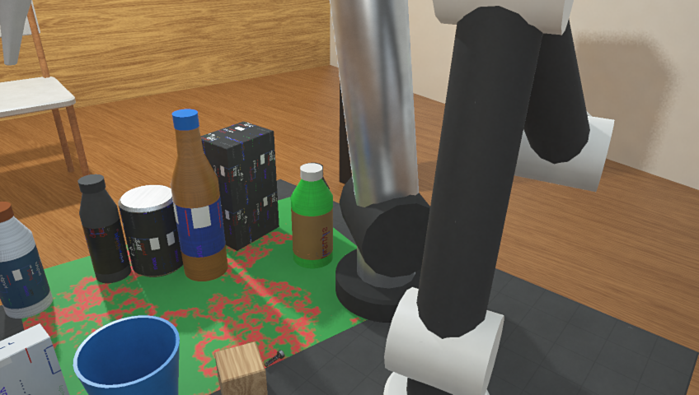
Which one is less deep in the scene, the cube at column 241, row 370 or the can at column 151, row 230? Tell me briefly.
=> Should be the cube.
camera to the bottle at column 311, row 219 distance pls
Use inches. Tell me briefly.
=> Approximately 28 inches.
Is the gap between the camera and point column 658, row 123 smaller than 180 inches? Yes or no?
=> Yes
